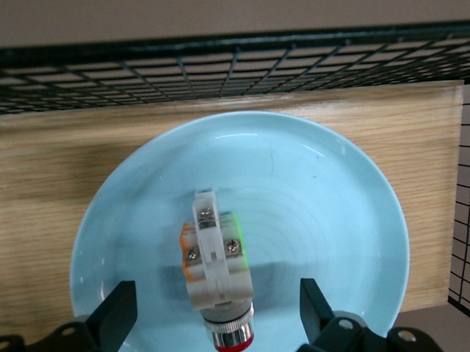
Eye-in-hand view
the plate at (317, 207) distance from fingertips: 7 cm
